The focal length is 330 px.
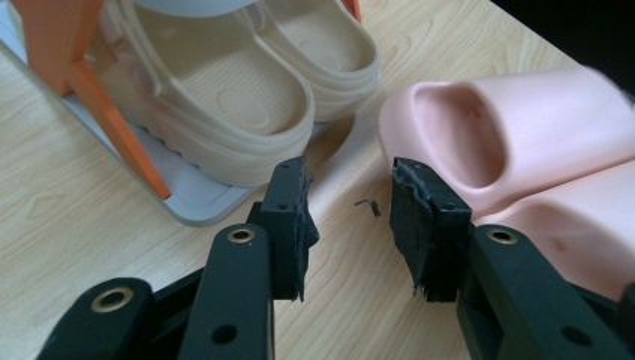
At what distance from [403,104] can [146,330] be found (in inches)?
7.22

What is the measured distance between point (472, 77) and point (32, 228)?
17.08 inches

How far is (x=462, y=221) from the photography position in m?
0.076

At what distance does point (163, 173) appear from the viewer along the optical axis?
0.222 meters

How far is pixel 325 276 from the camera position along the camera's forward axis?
0.226 meters

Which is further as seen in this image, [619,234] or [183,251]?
[183,251]

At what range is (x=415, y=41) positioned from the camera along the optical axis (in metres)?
0.394

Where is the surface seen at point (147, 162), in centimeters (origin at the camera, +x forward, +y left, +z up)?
(19.5, 10.2, 1.0)

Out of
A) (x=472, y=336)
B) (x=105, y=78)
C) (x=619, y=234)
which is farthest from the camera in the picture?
(x=105, y=78)

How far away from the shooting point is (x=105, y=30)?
183 millimetres

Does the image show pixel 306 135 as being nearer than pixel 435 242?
No

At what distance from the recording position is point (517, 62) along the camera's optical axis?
0.433 m

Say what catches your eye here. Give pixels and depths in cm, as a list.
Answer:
- beige slippers [247, 90]: 23.2 cm

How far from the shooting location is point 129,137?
184mm

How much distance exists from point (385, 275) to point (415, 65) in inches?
9.79

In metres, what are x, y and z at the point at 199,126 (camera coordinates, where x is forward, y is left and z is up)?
(0.193, 0.070, 0.032)

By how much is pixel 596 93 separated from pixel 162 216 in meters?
0.284

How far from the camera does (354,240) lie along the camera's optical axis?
24.4 centimetres
